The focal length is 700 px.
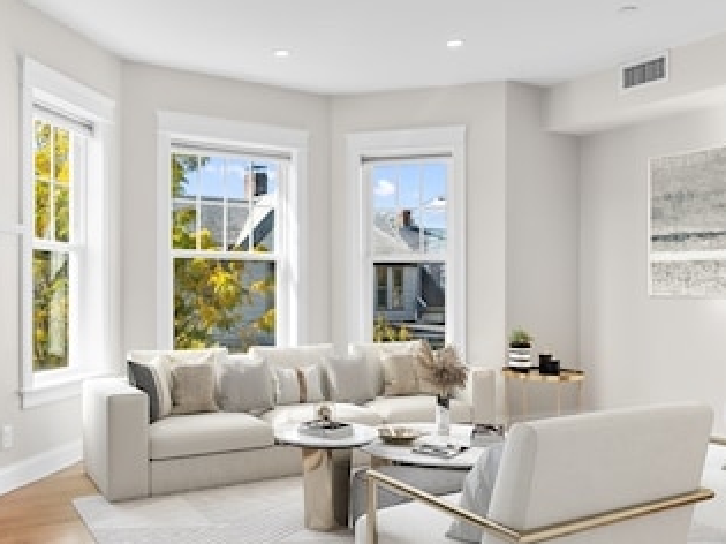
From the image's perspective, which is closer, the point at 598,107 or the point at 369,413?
the point at 369,413

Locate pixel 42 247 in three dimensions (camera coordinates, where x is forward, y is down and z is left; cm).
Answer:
(447, -16, 215)

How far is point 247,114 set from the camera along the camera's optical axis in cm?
582

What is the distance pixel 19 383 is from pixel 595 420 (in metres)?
3.51

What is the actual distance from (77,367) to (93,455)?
955 mm

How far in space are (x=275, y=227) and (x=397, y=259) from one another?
1.12 meters

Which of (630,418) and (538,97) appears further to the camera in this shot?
(538,97)

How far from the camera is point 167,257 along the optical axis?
17.6 ft

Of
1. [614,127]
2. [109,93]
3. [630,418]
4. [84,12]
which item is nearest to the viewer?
[630,418]

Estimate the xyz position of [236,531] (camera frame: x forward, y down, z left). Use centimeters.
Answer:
(351, 133, 66)

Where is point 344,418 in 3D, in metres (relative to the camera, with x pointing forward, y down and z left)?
(4.58, 0.96, 0.14)

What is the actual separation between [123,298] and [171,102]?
1.60 m

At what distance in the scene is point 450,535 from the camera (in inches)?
85.8

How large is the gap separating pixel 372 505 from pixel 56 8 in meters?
3.62

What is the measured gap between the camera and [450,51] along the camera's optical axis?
206 inches

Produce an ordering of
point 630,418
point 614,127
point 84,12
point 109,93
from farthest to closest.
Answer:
point 614,127 > point 109,93 > point 84,12 > point 630,418

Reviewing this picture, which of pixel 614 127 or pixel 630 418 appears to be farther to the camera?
pixel 614 127

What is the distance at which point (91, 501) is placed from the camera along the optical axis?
387 centimetres

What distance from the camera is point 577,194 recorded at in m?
6.51

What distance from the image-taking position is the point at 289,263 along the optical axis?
20.0ft

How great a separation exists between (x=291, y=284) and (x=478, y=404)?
1.87 m

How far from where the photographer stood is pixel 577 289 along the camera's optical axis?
21.2 ft

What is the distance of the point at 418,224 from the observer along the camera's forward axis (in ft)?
20.6
